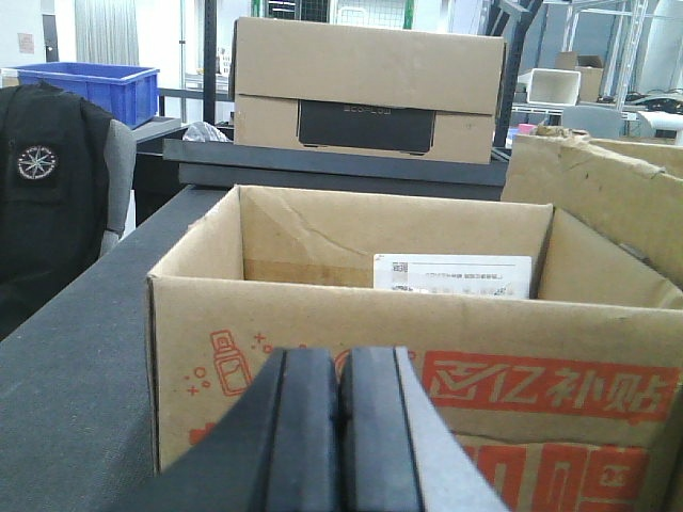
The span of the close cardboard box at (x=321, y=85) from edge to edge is 212 mm.
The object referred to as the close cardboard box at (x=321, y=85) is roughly 467 mm long.
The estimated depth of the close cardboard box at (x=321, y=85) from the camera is 938 mm.
